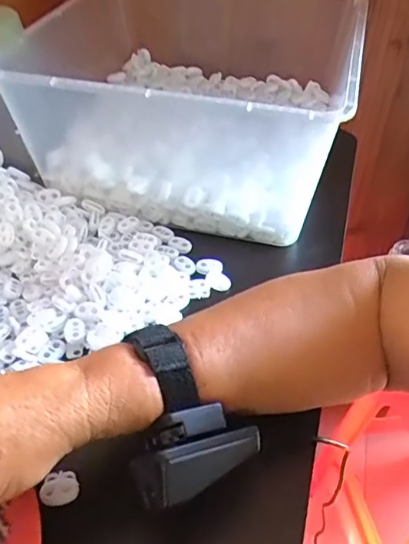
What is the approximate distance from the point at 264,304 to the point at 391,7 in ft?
1.571

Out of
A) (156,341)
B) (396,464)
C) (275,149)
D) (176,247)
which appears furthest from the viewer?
(396,464)

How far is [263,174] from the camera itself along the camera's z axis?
0.507m

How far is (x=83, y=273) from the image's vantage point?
0.422 meters

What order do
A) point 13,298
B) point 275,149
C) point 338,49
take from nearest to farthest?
point 13,298 < point 275,149 < point 338,49

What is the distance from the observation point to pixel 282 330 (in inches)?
12.06

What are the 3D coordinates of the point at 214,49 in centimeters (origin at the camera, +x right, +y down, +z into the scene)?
(1.3, -29.3, 68.9)

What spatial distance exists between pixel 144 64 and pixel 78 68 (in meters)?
0.081

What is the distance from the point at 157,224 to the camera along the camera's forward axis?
493 millimetres

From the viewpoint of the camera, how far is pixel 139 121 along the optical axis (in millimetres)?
528

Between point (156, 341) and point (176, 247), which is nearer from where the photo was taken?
point (156, 341)

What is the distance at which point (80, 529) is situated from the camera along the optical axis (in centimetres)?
31.3

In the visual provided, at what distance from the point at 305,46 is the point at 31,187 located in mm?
373

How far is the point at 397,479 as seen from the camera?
1.092 meters

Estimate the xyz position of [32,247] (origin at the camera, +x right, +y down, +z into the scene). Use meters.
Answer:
(-0.146, -0.021, 0.444)

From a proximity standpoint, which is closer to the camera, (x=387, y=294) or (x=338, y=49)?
(x=387, y=294)

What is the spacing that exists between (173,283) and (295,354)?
0.159m

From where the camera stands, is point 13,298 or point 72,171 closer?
point 13,298

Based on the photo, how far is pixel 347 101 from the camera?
0.377 meters

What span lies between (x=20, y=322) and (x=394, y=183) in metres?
0.825

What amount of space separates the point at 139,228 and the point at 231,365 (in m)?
0.229

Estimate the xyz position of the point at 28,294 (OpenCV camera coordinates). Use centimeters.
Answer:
(-14.2, 1.8, 42.0)

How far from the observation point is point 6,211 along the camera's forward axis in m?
0.458
